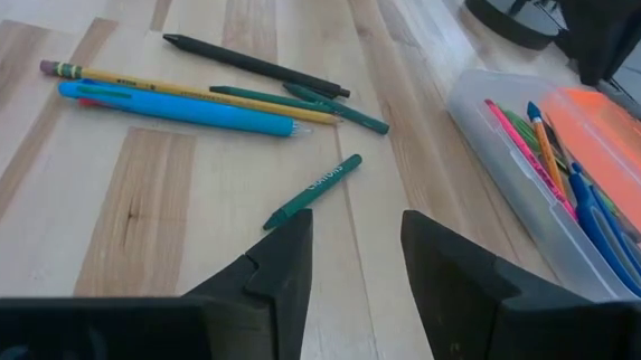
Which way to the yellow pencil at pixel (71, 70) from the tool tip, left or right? Left
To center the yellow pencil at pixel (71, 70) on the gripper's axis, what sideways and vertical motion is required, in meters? 0.160 m left, 0.031 m up
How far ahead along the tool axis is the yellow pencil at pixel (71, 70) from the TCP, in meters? ~0.122 m
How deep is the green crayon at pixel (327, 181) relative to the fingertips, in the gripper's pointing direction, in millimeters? ~113 mm
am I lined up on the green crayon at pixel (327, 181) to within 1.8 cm No
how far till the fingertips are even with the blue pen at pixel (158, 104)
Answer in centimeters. ~11.6 cm
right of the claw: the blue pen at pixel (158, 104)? No
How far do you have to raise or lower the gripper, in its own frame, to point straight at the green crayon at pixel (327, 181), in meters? 0.035 m down
